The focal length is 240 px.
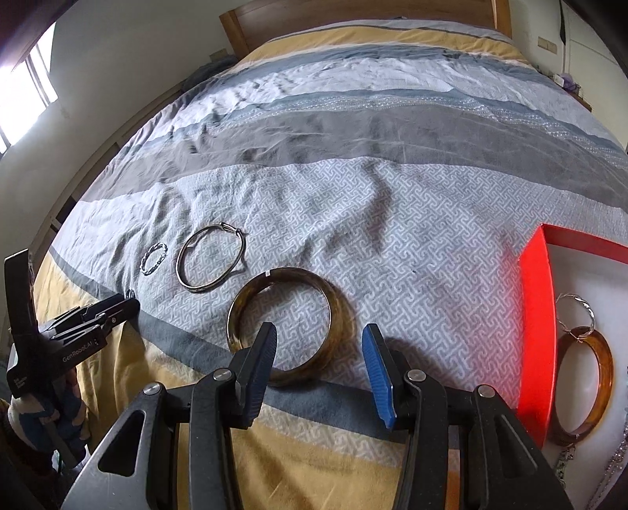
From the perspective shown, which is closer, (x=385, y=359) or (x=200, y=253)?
(x=385, y=359)

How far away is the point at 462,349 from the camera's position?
10.8cm

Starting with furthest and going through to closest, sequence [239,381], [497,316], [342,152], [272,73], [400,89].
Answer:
[272,73] > [400,89] > [342,152] > [497,316] > [239,381]

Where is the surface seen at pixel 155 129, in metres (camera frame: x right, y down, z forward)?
(-0.608, -0.509, 0.630)

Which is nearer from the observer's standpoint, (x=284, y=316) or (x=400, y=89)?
(x=284, y=316)

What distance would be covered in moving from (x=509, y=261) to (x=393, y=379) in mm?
115

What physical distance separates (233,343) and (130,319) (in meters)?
0.136

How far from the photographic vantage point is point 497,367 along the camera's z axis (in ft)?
0.315

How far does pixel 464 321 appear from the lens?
4.53 inches

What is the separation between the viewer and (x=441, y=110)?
0.790 feet

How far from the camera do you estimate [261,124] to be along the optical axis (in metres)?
0.317

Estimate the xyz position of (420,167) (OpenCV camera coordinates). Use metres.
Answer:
(0.087, -0.087, 0.184)

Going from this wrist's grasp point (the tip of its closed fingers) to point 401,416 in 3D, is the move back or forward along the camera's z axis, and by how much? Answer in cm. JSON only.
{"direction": "back", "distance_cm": 6.5}

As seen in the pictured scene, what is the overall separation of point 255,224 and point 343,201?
7.5 cm

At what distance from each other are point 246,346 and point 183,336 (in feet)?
0.182

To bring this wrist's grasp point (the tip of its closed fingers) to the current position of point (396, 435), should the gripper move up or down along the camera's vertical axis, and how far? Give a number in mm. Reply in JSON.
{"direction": "down", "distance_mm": 47}

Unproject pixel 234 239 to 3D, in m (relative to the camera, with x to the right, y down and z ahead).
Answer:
(-0.072, -0.024, 0.194)

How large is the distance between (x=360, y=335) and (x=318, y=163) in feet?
0.541

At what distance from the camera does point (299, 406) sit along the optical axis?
117 millimetres

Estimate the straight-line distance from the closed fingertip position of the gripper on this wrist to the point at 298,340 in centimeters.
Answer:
1.7

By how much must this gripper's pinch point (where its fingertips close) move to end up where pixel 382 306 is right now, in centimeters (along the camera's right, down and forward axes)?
(3.5, -1.4, 0.6)

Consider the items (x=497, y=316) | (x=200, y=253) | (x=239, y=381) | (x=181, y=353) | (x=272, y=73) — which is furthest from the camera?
(x=272, y=73)

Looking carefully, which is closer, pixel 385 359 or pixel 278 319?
pixel 385 359

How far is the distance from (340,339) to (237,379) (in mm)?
71

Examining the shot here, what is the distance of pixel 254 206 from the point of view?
0.682 feet

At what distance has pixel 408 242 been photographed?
0.151m

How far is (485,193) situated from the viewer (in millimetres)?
153
